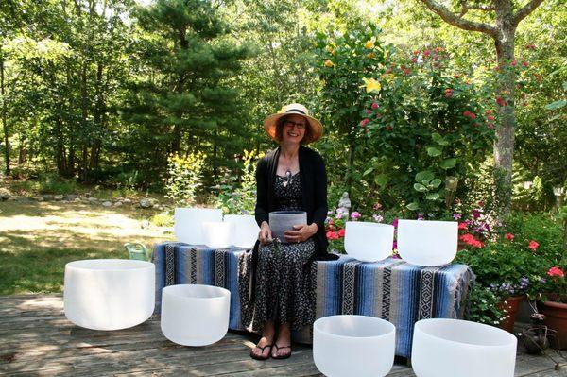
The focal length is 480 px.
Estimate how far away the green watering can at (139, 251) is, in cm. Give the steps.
Edge pixels: (125, 250), (151, 252)
Physical span ≈ 14.8 cm
Span in the image = √((151 − 125)² + (252 − 250)²) = 26 px
Depth = focal length × physical span ÷ span in the image = 480 × 14.8 ÷ 26 = 273.2 cm
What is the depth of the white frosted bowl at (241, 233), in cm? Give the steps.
Edge pixels: (223, 221), (256, 221)
Physical span ≈ 17.2 cm
Span in the image = 256 − 223 = 33 px
Depth = focal length × physical span ÷ span in the image = 480 × 17.2 ÷ 33 = 250.2 cm
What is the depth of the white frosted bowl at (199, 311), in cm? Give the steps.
Edge pixels: (160, 315), (229, 315)
Physical span ≈ 29.2 cm
Span in the image = 229 − 160 = 69 px
Depth = focal length × physical span ÷ span in the image = 480 × 29.2 ÷ 69 = 203.1 cm
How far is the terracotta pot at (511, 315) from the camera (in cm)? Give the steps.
Edge pixels: (516, 295), (504, 330)
Physical span ≈ 17.5 cm
Span in the image = √((516 − 504)² + (330 − 295)²) = 37 px
Depth = focal length × physical span ÷ span in the image = 480 × 17.5 ÷ 37 = 227.0 cm
